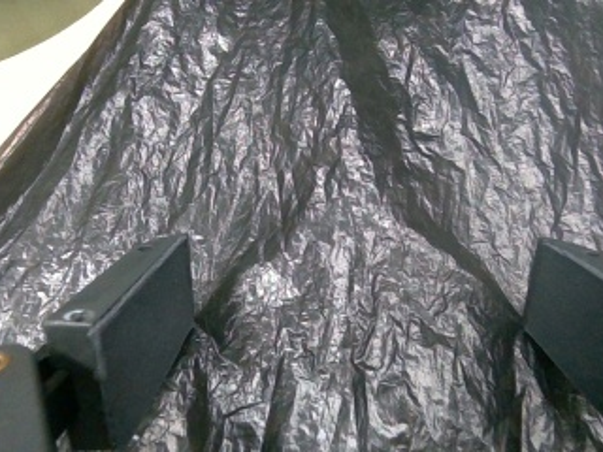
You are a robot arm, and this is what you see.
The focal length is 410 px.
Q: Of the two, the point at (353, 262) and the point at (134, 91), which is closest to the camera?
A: the point at (353, 262)
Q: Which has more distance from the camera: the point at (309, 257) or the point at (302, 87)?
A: the point at (302, 87)
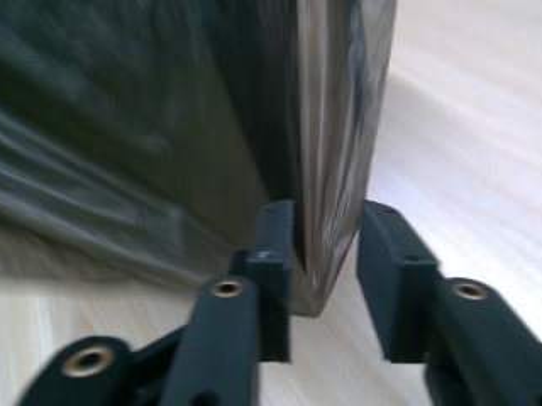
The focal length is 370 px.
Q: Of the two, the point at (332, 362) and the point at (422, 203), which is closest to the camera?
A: the point at (332, 362)
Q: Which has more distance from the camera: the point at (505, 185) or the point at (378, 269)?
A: the point at (505, 185)
